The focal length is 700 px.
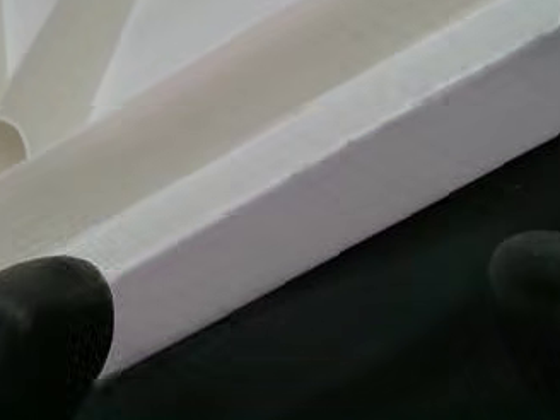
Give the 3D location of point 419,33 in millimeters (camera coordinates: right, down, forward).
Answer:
(34, -44, 173)

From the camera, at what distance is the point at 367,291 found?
0.175m

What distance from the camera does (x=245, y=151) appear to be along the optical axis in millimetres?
166

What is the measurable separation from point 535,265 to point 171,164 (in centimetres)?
11.3

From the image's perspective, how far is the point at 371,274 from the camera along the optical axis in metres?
0.177

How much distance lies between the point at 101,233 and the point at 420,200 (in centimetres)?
7.8

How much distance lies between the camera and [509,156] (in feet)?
0.535

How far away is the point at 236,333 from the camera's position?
7.28 inches

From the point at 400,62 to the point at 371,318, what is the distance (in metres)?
0.061

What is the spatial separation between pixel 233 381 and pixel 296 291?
0.028 m

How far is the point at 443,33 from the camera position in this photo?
159 mm

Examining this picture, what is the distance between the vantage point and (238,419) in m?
0.174

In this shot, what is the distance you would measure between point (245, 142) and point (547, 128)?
0.234ft

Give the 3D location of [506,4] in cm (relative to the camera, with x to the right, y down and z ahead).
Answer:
(5.0, -4.5, 15.5)

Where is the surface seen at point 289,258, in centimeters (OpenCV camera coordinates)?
(0.2, 1.2, 17.0)

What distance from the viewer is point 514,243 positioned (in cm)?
9.8

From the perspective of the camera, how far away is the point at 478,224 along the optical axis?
170 mm
